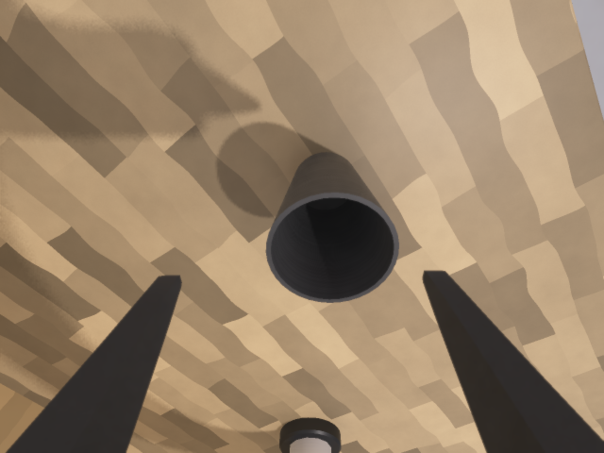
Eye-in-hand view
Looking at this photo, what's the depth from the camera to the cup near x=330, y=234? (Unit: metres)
Approx. 0.272 m.
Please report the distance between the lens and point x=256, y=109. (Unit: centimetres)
Approx. 26.2 cm.
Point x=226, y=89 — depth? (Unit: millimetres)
Approx. 256 mm.
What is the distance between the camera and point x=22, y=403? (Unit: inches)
Approx. 18.0 in.
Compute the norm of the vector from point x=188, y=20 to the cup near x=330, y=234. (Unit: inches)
Approx. 7.4 in.
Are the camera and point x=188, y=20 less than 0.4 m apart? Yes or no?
Yes.
